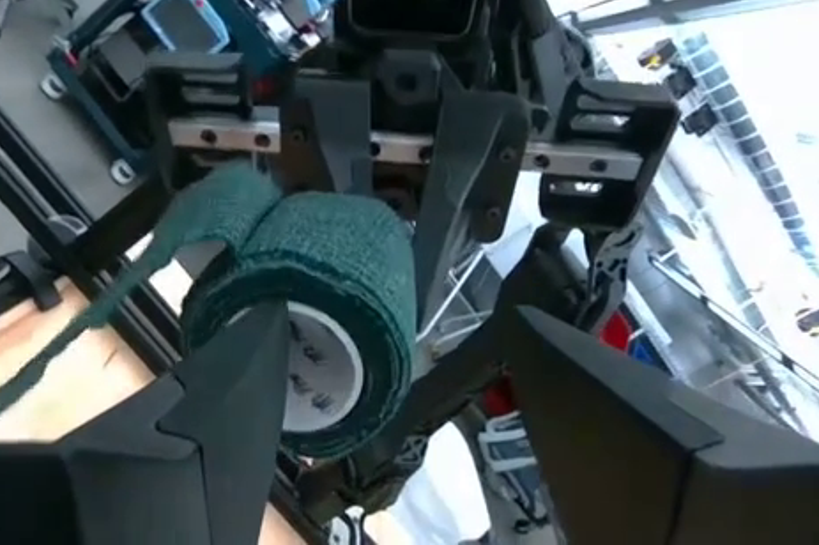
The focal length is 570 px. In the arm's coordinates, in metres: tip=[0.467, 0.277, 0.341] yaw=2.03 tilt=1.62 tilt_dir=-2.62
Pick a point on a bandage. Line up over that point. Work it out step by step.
Bandage: pixel (308, 307)
Where the gripper would land: (382, 342)
Gap right in the image ≈ -0.015 m
Gap up in the image ≈ -0.001 m
Image right, in the arm's axes = (cos(yaw), sin(yaw)) = (cos(2.03), sin(2.03)) = (-0.443, 0.896)
Image up, in the arm's axes = (-sin(yaw), cos(yaw)) = (-0.896, -0.443)
Move = gap right · image right + gap up · image up = -0.015 · (-0.443, 0.896) + (-0.001) · (-0.896, -0.443) = (0.008, -0.013) m
Goal = tip + move = (0.467, 0.277) + (0.008, -0.013) = (0.475, 0.264) m
Length of the move = √(0.008² + (-0.013)²) = 0.015 m
Already lined up (within 0.02 m)? 0.015 < 0.02, so yes
